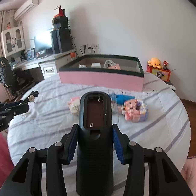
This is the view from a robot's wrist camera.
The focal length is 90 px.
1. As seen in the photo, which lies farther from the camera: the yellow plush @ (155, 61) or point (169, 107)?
yellow plush @ (155, 61)
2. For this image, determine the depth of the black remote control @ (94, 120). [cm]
11.1
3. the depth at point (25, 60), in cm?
158.2
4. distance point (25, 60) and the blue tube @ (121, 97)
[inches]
95.7
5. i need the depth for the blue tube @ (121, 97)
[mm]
208
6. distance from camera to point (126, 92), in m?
0.252
